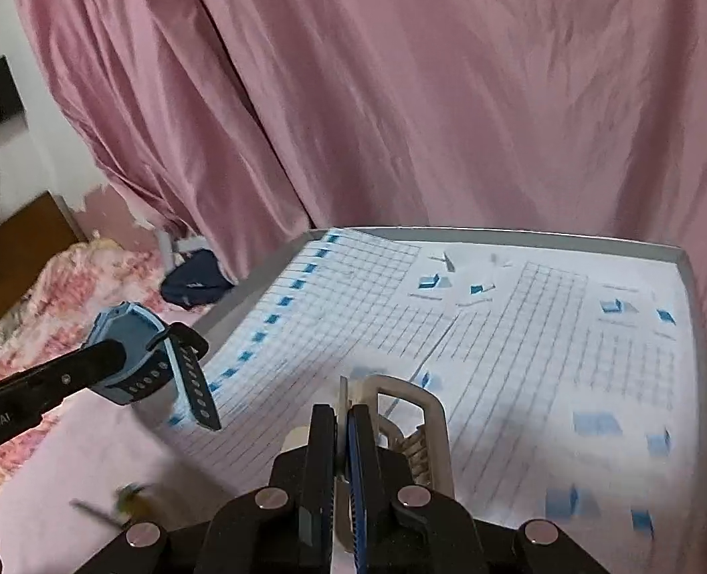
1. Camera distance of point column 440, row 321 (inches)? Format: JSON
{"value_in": 11.2}
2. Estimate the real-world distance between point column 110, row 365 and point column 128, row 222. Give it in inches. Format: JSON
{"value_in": 71.4}
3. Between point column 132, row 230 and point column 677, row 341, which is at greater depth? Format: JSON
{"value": "point column 132, row 230"}
